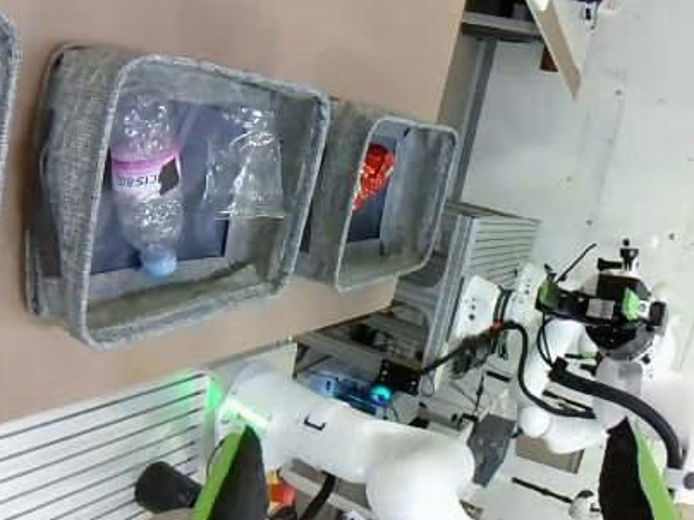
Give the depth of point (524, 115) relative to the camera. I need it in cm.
349.9 centimetres

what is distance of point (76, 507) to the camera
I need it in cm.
75.7 centimetres

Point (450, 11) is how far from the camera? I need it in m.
0.977 metres

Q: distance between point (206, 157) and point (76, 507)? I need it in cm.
52.3 centimetres

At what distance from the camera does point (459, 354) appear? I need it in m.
2.127 metres

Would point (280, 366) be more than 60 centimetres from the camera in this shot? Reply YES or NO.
YES

